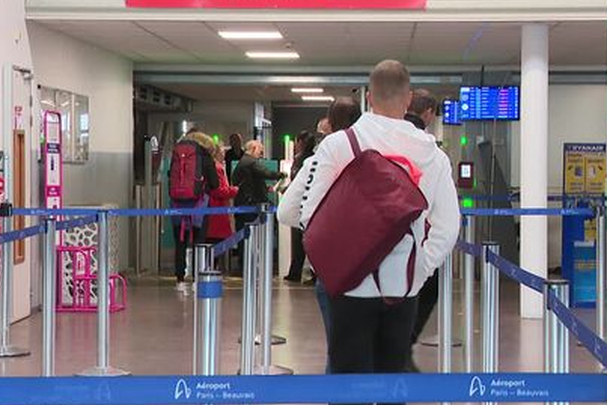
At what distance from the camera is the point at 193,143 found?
42.1 feet

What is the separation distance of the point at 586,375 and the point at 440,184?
1640 millimetres

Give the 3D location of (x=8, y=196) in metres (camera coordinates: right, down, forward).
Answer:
(-2.44, -0.05, 10.00)

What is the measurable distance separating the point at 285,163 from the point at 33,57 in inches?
212

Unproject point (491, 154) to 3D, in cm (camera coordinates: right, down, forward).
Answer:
(223, -57, 1433)

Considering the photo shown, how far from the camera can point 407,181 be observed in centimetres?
427

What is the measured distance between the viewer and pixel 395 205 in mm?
4202

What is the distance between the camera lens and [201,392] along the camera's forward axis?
2.98 meters

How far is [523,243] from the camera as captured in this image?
430 inches

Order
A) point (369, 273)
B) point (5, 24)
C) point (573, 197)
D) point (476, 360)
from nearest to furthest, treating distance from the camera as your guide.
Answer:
1. point (369, 273)
2. point (476, 360)
3. point (5, 24)
4. point (573, 197)

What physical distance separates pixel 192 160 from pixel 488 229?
3716 mm

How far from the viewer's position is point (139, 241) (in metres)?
14.6

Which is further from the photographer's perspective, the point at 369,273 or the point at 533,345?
the point at 533,345

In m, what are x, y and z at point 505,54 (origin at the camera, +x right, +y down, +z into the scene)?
(2.28, -1.66, 13.62)

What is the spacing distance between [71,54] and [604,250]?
19.7 feet

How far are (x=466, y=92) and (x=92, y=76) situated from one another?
4.21m

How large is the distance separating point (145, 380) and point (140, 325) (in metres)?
7.19

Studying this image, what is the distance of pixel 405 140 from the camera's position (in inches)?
173

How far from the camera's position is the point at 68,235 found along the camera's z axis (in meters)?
11.2

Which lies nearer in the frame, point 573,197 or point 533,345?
point 533,345

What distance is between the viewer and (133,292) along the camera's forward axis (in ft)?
41.6

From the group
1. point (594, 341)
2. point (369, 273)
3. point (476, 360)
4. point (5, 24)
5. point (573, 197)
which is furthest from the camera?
point (573, 197)

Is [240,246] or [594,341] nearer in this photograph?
[594,341]
